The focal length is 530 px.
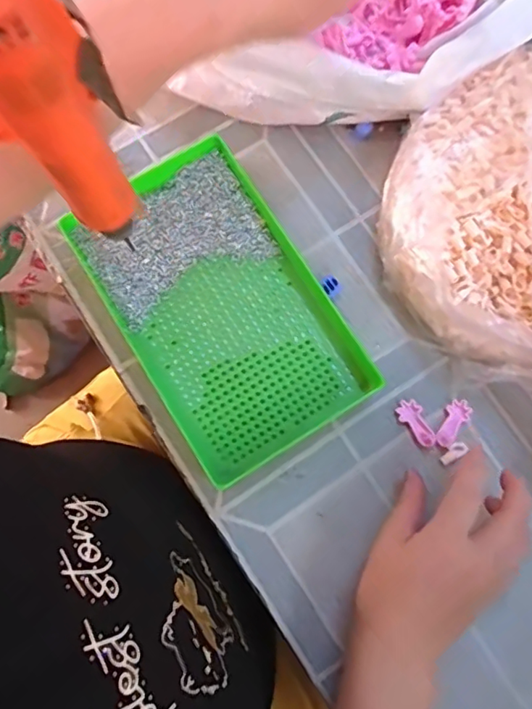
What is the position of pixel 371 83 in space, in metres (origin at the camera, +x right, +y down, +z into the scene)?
(0.079, -0.204, 0.399)

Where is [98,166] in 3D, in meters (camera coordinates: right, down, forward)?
(-0.076, -0.086, 0.241)

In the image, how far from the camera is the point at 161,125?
473 millimetres

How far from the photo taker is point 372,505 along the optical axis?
1.355ft

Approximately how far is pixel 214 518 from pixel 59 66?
1.062 feet

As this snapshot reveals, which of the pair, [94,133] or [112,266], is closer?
[94,133]

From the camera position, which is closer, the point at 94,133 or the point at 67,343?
the point at 94,133

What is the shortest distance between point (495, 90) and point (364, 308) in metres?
0.199

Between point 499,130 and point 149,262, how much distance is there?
294mm

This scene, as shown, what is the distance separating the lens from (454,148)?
417 millimetres

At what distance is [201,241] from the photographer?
1.418 ft

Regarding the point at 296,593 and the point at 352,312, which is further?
the point at 352,312

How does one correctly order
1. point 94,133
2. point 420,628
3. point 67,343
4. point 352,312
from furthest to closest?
point 67,343 → point 352,312 → point 420,628 → point 94,133

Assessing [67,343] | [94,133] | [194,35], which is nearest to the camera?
[94,133]

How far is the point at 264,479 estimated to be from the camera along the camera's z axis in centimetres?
41.8

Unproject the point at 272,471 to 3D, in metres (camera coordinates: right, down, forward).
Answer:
(0.005, 0.092, 0.418)

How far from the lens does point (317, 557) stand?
404mm

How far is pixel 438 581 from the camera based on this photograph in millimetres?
343

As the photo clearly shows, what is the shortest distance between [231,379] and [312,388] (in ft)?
0.211

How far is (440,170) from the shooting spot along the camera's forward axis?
16.16 inches

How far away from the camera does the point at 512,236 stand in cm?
41.4

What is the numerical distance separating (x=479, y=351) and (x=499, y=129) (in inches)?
6.85

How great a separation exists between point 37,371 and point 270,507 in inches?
31.13
